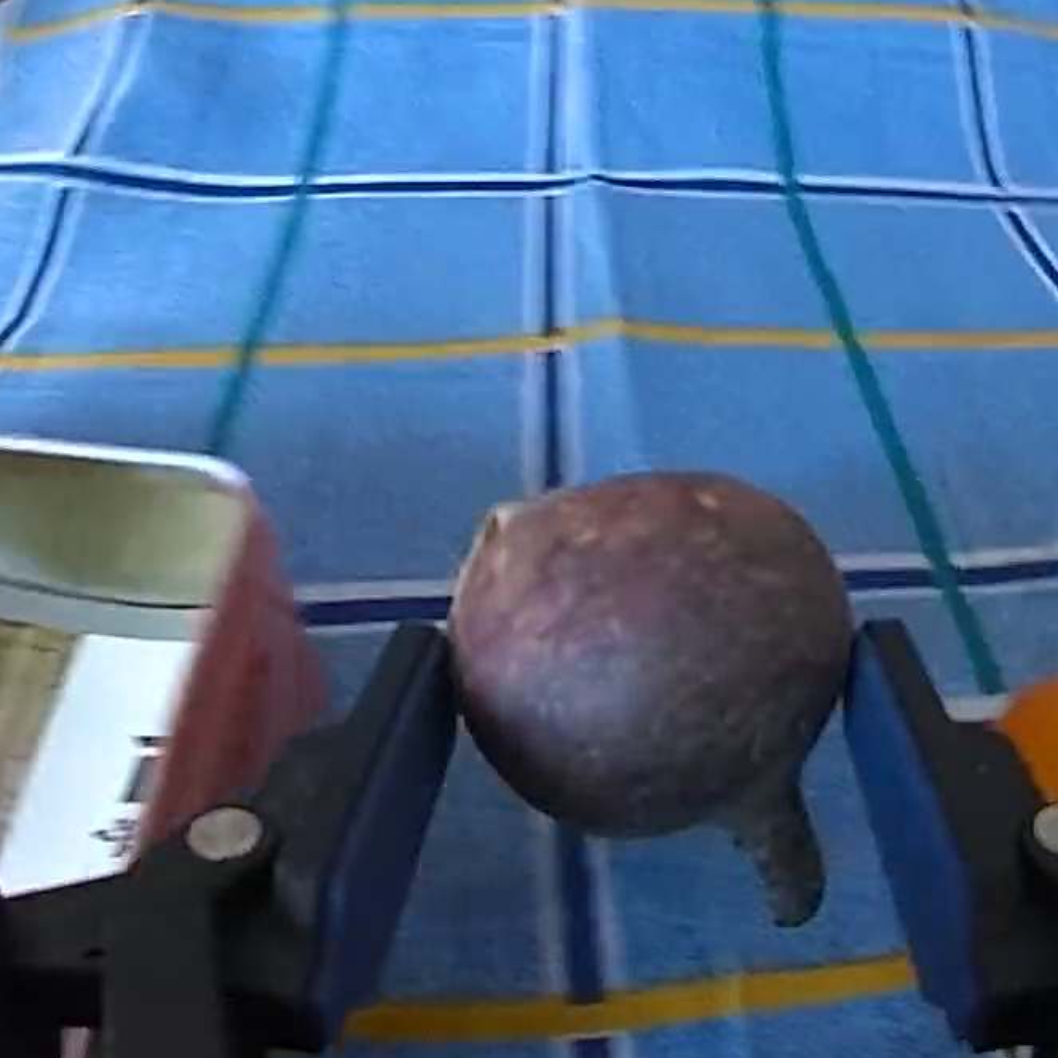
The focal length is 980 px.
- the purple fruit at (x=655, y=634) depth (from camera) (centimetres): 10.0
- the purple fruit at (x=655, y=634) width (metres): 0.042
